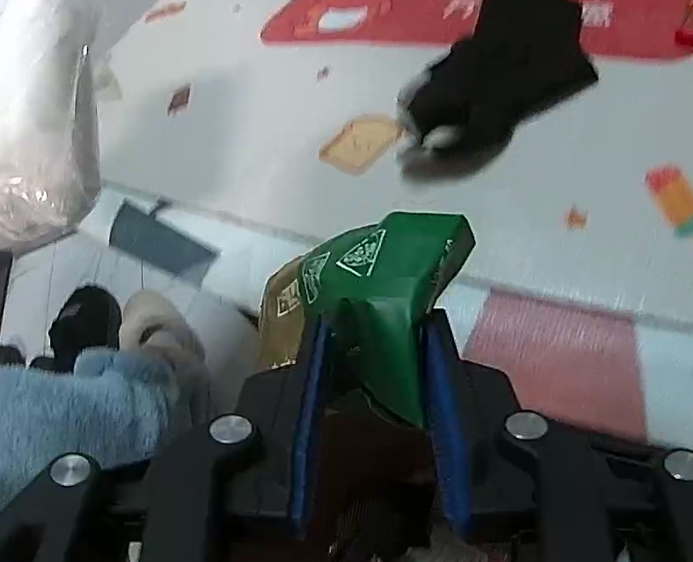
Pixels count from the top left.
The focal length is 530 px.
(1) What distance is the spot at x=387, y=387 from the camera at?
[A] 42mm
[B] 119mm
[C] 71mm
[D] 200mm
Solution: [B] 119mm
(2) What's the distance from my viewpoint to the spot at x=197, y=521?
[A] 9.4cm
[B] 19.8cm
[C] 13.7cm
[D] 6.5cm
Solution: [D] 6.5cm
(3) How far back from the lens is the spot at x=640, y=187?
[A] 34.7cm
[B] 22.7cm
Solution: [B] 22.7cm
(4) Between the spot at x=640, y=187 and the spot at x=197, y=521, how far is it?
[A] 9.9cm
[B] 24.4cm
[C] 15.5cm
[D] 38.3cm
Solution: [B] 24.4cm
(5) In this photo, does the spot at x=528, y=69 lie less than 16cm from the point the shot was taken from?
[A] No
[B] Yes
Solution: [A] No
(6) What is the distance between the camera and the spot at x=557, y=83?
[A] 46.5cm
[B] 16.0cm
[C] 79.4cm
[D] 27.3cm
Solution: [D] 27.3cm
